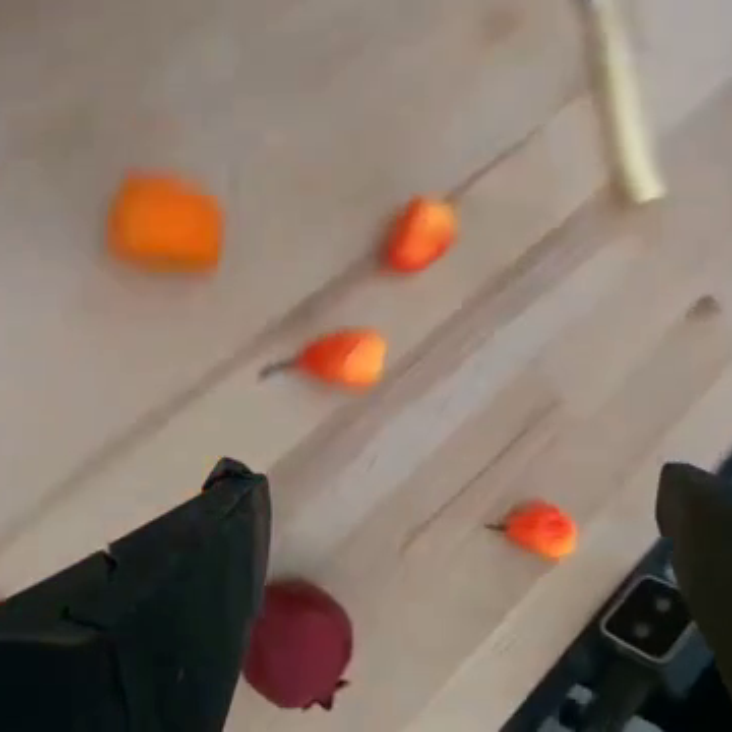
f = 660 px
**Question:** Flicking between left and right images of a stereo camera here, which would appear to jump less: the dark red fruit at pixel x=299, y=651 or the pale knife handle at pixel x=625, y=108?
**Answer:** the pale knife handle

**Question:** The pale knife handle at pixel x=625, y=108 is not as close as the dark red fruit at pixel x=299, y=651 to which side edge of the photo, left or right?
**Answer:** left

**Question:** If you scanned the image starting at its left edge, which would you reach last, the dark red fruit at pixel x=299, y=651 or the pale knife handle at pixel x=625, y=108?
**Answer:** the pale knife handle

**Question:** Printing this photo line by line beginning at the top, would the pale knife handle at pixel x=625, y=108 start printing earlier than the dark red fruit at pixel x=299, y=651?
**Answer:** yes

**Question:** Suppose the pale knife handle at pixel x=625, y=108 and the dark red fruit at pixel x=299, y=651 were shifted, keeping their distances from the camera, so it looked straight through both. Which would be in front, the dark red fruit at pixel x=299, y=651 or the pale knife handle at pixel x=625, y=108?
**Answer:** the dark red fruit

